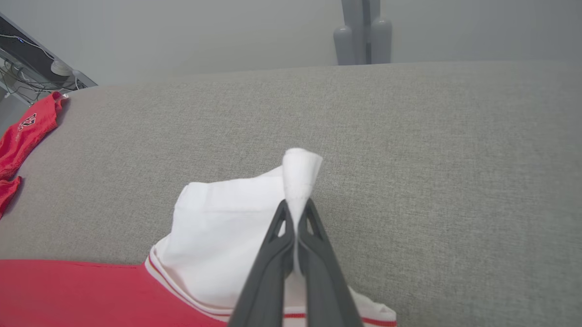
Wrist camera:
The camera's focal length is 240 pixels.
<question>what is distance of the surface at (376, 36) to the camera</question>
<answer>48.4 cm.</answer>
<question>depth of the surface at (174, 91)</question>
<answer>33.1 cm.</answer>
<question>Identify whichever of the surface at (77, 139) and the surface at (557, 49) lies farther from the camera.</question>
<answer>The surface at (557, 49).</answer>
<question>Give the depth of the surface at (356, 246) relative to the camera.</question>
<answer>15.2 cm.</answer>
